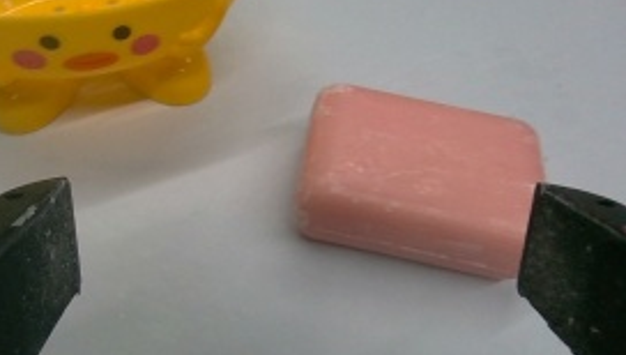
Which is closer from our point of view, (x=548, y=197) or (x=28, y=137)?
(x=548, y=197)

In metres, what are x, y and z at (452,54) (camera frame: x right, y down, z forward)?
(0.063, -0.057, 0.239)

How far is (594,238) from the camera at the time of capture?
0.08 meters

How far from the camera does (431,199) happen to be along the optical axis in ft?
0.50

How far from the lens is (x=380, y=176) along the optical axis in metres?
0.15

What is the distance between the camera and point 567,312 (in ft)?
0.28

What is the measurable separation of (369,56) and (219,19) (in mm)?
84

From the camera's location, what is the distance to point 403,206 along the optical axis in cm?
14.9

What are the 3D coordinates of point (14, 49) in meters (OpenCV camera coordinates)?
(-0.088, -0.038, 0.137)

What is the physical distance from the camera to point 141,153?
7.04 inches

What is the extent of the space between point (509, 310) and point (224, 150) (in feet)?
0.36

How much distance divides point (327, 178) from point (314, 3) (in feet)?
0.42

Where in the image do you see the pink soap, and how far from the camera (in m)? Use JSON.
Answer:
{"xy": [417, 178], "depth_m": 0.155}

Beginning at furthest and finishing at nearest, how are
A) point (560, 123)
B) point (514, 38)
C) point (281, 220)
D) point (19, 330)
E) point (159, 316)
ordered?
point (514, 38), point (560, 123), point (281, 220), point (159, 316), point (19, 330)

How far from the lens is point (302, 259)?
0.17 meters

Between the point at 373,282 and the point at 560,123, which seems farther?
the point at 560,123

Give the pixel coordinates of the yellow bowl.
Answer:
[63,5]

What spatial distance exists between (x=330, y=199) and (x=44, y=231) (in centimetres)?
8.8

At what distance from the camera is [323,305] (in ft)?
0.52
